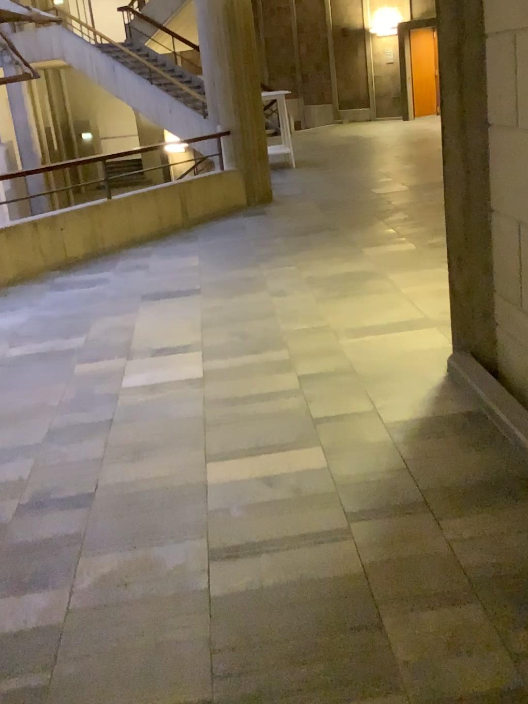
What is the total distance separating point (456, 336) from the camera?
14.3 ft

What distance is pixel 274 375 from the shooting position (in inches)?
175

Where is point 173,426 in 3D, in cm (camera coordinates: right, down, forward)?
(-43, 35, 396)

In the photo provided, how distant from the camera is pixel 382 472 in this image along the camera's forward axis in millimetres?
3297

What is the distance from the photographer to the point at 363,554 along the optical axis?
110 inches

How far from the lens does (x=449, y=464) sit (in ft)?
10.8

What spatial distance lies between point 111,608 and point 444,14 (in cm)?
290

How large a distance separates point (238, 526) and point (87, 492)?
2.39 ft

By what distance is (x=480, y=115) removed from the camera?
3.78 metres

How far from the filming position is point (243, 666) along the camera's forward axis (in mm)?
2355

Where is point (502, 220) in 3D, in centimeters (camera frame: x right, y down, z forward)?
(110, -60, 373)

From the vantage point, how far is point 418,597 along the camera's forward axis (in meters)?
2.54

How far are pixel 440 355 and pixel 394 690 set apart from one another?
8.24 ft

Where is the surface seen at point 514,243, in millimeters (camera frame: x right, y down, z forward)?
(1118, -482, 3622)

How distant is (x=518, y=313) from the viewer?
12.2 ft

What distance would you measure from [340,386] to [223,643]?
192 cm
